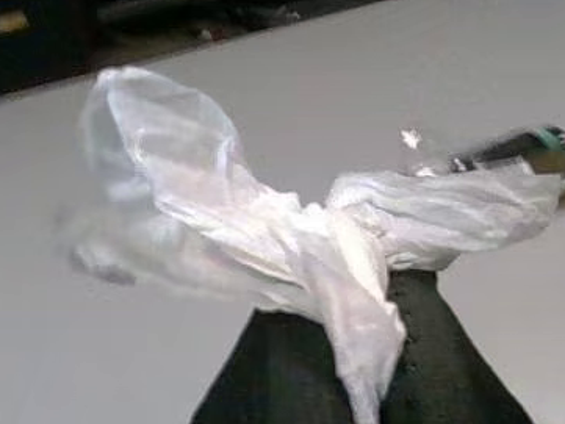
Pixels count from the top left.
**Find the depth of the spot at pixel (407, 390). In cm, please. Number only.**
6.3

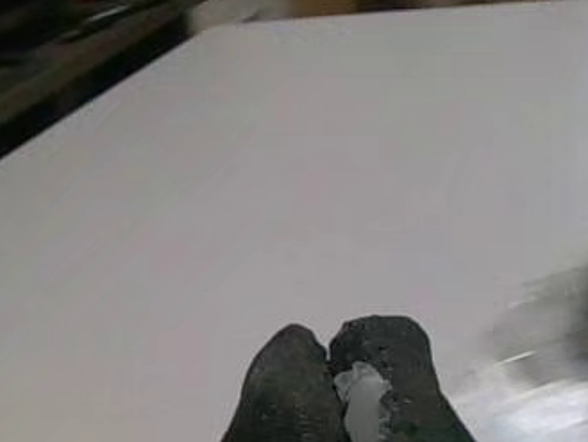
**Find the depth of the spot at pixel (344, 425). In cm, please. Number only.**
7.4

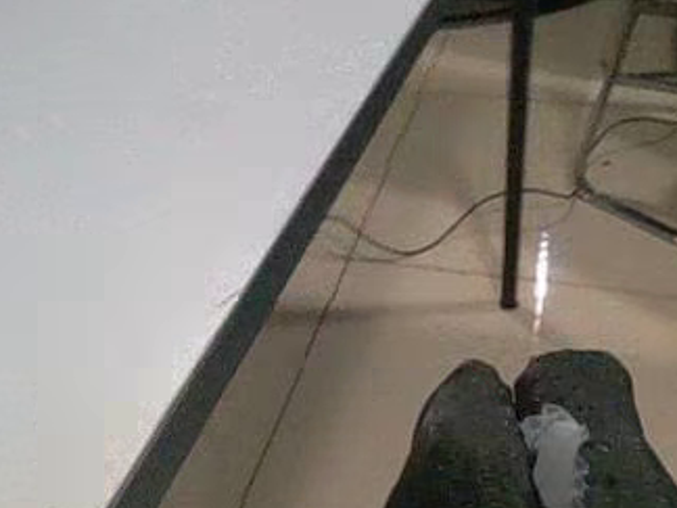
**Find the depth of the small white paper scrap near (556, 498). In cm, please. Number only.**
6.5

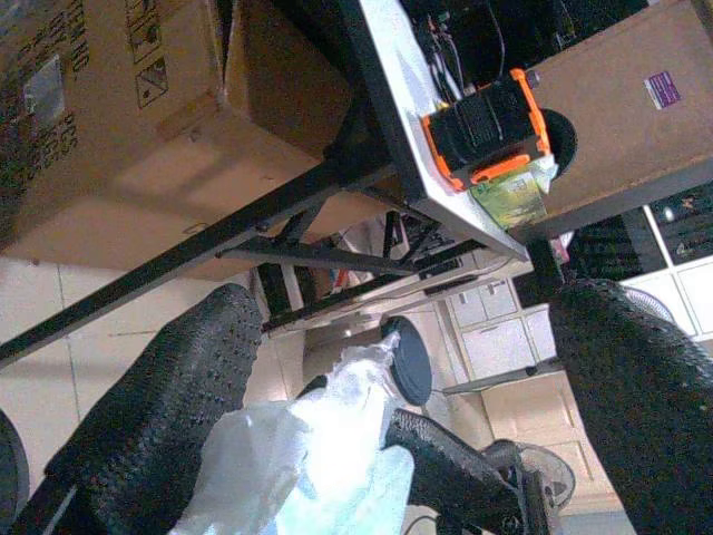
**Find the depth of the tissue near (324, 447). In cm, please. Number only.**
6.7

